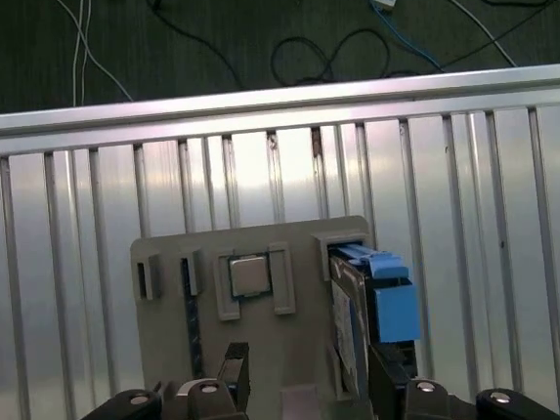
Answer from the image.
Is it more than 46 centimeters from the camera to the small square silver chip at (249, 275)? No.
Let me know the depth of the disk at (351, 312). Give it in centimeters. 22.6 centimeters.
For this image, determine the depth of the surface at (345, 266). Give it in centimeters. 23.2 centimeters.
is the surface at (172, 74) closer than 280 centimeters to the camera Yes.
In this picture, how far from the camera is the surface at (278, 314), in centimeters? 32.5 centimeters.
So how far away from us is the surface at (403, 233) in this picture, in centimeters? 34.7 centimeters.
